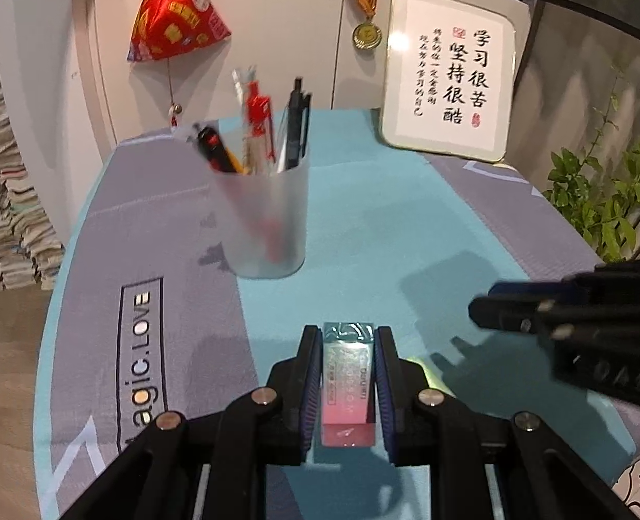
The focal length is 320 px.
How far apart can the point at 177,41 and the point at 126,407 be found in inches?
20.71

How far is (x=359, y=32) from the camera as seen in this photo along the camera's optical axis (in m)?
0.544

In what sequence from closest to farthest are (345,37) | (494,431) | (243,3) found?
(494,431) → (243,3) → (345,37)

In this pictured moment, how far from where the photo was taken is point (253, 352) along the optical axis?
0.200 metres

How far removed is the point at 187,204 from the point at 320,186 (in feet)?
0.458

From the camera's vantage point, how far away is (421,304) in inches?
9.10

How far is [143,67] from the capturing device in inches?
19.41

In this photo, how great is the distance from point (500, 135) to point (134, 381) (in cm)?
50.9

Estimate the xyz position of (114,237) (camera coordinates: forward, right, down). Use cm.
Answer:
(26.3, -20.2, -2.1)

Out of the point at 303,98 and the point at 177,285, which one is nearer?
the point at 303,98

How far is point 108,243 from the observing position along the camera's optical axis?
0.257m

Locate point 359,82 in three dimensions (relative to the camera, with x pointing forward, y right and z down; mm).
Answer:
(645, 84, -408)

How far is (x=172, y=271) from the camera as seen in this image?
243mm

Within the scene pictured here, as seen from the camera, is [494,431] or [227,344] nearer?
[494,431]

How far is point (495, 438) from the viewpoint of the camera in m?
0.062

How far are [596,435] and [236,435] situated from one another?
0.257 m

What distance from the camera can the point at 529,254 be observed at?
27.5 centimetres

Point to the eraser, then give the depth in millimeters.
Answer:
(348, 386), 110 millimeters
